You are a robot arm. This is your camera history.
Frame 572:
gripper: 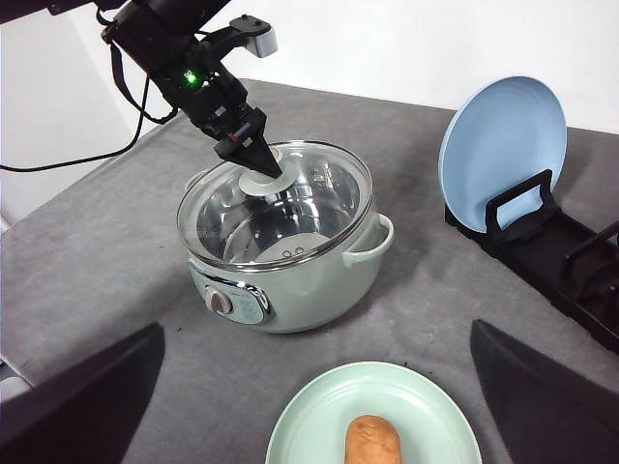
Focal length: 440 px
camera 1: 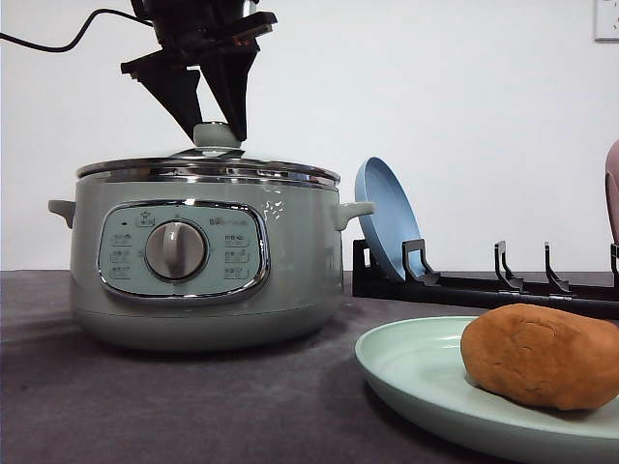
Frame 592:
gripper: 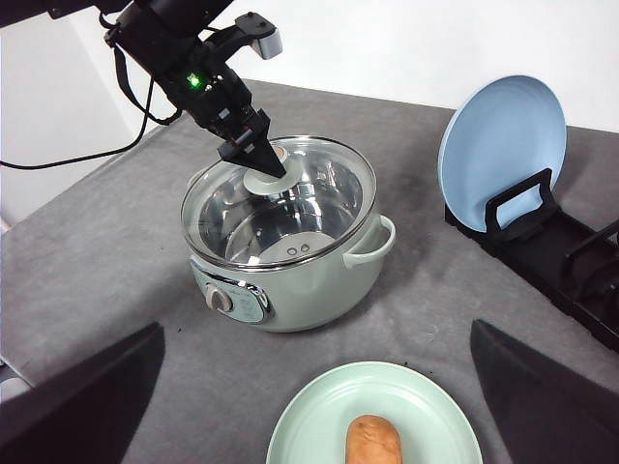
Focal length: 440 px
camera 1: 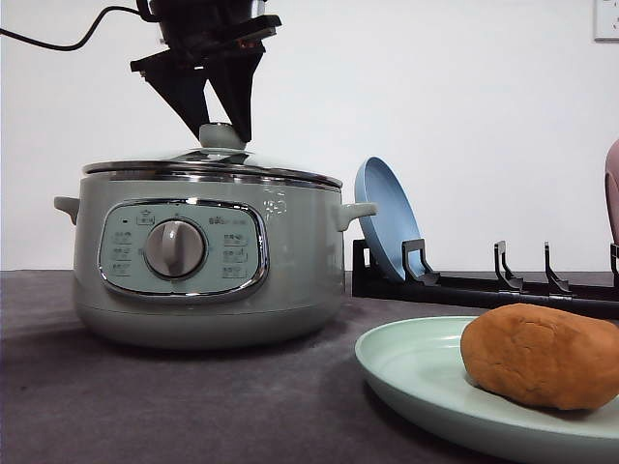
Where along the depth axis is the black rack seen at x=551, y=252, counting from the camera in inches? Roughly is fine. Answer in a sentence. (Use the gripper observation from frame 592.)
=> The black rack seen at x=551, y=252 is at a depth of 22 in.
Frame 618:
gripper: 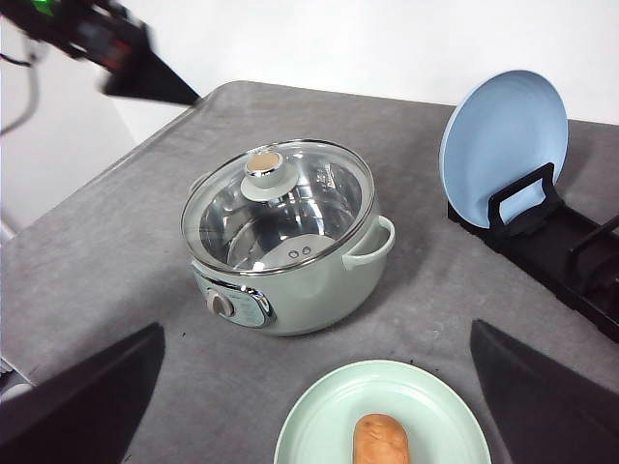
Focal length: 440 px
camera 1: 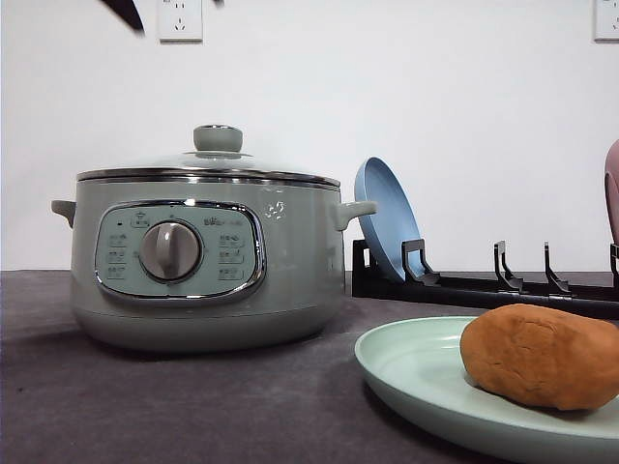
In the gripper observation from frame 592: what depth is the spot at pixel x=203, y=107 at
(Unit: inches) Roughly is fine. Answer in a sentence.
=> Measured from the camera, the spot at pixel x=203, y=107 is 16 in away.
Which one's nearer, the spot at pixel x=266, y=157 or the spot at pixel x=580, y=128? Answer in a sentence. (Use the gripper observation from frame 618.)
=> Of the spot at pixel x=266, y=157 and the spot at pixel x=580, y=128, the shallower in depth is the spot at pixel x=266, y=157.
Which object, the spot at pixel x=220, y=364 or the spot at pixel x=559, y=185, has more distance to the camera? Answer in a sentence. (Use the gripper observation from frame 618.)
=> Of the spot at pixel x=220, y=364 and the spot at pixel x=559, y=185, the camera is farther from the spot at pixel x=559, y=185.
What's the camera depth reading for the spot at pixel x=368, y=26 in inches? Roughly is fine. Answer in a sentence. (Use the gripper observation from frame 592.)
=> The z-distance from the camera to the spot at pixel x=368, y=26 is 33 in.
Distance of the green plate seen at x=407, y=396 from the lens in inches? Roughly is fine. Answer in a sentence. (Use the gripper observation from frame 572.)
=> The green plate seen at x=407, y=396 appears at a camera distance of 18 in.
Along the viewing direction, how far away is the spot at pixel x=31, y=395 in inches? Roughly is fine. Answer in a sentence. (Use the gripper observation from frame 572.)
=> Relative to the camera, the spot at pixel x=31, y=395 sits at a depth of 3 in.
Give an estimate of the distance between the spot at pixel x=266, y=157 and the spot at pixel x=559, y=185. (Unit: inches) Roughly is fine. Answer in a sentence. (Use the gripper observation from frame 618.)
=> The estimated distance from the spot at pixel x=559, y=185 to the spot at pixel x=266, y=157 is 17 in.
